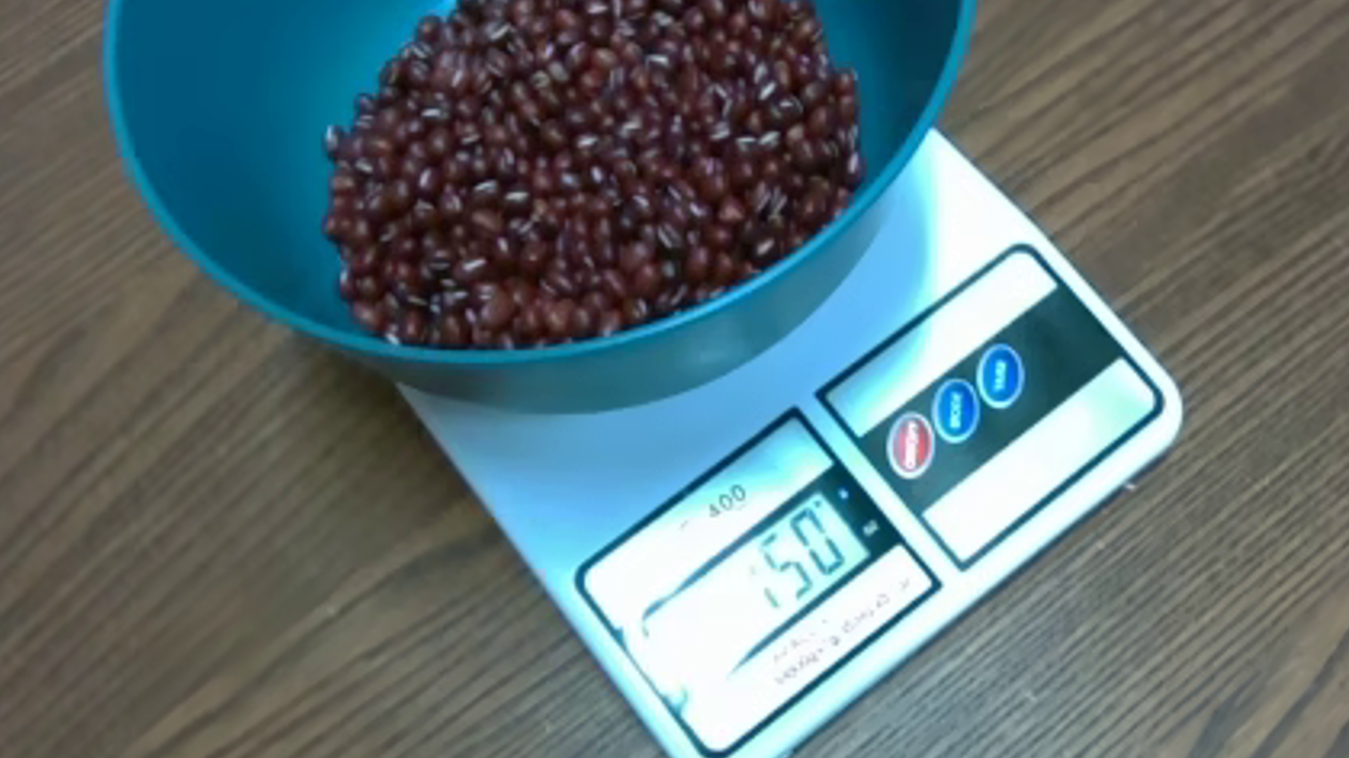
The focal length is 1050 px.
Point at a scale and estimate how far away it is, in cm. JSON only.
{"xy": [762, 525], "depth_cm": 24.8}
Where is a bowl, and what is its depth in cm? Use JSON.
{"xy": [255, 36], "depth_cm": 23.2}
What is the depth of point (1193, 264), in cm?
28.2
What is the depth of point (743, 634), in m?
0.242
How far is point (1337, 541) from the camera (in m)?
0.257
